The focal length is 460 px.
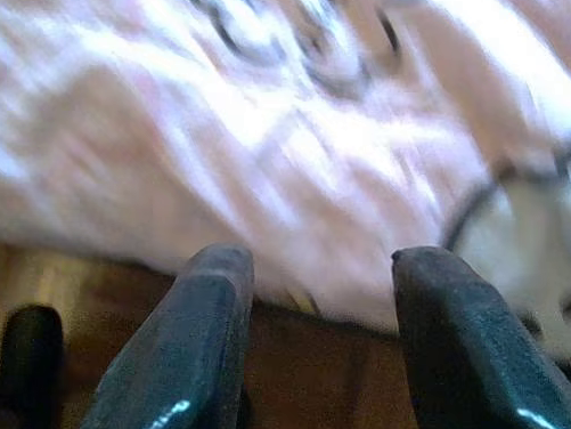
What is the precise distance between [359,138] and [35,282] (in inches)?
22.37

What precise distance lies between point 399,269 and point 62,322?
0.65 meters

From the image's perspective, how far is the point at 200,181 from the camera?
260 mm

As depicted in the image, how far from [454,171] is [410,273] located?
18.5 cm

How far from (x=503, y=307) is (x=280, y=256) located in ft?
0.67

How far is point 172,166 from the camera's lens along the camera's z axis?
258mm

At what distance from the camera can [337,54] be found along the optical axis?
258 mm

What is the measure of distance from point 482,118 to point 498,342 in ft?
0.72

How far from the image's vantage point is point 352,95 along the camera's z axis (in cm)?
25.7

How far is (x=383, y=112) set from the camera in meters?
0.26

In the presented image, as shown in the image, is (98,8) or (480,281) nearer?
(480,281)

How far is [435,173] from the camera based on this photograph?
25.4 centimetres

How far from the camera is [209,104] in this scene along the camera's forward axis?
9.90 inches

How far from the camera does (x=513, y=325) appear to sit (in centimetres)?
6.3

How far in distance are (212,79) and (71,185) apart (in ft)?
0.34

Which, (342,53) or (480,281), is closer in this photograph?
(480,281)

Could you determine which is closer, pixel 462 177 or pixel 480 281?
pixel 480 281

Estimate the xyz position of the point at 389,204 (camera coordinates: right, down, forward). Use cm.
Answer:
(5.9, -0.5, 25.8)

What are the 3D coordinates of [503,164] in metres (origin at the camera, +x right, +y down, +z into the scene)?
(0.120, -0.027, 0.248)

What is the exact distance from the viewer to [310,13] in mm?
260

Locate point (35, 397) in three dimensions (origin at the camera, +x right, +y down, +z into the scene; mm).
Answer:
(-331, 242, 593)
